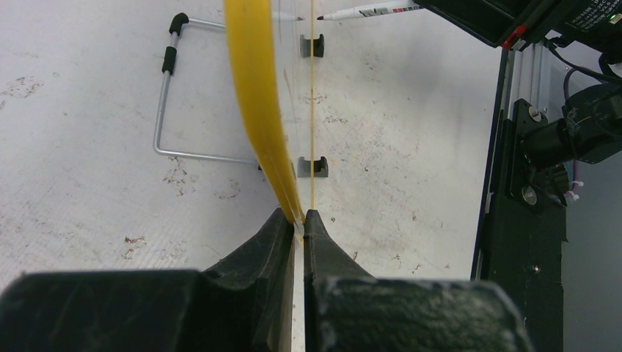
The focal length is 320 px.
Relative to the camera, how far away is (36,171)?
9.78 inches

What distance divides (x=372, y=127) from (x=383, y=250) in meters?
0.150

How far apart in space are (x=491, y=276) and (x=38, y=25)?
0.557 m

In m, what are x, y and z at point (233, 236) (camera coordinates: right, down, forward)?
(-0.069, 0.052, 0.291)

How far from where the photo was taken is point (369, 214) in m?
0.355

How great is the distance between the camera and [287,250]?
4.41 inches

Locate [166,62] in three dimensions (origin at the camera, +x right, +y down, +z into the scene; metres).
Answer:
(-0.142, -0.117, 0.314)

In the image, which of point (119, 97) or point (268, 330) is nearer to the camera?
point (268, 330)

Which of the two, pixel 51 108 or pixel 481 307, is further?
pixel 51 108

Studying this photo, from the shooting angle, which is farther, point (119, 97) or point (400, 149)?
point (400, 149)

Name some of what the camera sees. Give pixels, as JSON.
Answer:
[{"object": "bent wire stand", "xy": [163, 110]}]

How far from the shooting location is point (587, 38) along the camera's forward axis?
25.8 centimetres

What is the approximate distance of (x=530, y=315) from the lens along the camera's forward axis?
39.7 centimetres

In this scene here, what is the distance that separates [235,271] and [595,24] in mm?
328

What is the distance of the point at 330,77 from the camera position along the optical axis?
39.3cm

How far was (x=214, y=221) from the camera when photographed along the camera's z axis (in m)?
0.289

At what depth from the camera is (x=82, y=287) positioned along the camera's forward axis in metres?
0.033

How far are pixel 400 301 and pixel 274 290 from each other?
0.173 ft
